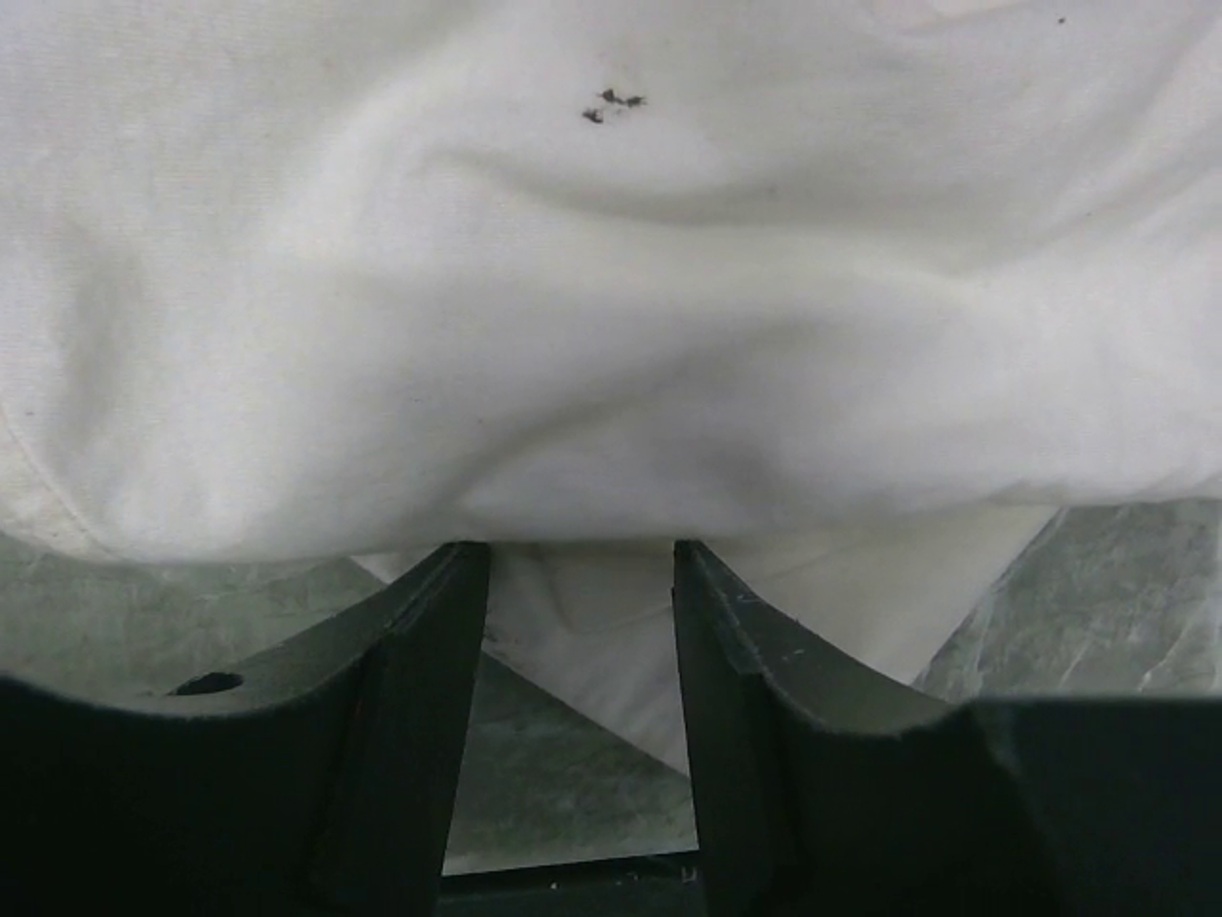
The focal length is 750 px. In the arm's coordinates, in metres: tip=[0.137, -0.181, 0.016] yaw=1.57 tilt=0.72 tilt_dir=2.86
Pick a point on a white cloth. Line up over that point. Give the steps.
White cloth: at (375, 276)
Where the gripper would land: (574, 545)
Gap right in the image: about -0.036 m
Gap up in the image: about 0.053 m
Image right, in the arm's axes = (cos(yaw), sin(yaw)) = (cos(1.57), sin(1.57)) = (0.001, 1.000)
Image up, in the arm's axes = (-sin(yaw), cos(yaw)) = (-1.000, 0.001)
Move = gap right * image right + gap up * image up = -0.036 * (0.001, 1.000) + 0.053 * (-1.000, 0.001) = (-0.053, -0.036) m
Goal = tip + move = (0.137, -0.181) + (-0.053, -0.036) = (0.084, -0.217) m
Distance to move = sqrt((-0.053)^2 + (-0.036)^2) = 0.064 m
Lined up before the move (within 0.02 m)? 0.064 >= 0.02, so no
